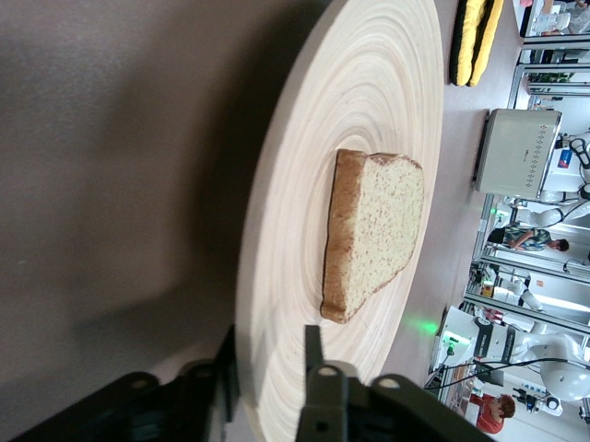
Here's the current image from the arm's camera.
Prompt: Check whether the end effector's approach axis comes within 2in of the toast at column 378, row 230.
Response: no

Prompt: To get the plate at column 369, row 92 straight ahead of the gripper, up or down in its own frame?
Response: up

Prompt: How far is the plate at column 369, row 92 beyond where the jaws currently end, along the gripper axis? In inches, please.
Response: 3.0in

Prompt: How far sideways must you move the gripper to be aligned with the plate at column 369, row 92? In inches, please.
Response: right 2.2in

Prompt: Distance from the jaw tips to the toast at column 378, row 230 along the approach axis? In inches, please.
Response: 4.5in

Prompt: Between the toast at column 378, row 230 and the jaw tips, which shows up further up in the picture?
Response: the toast at column 378, row 230

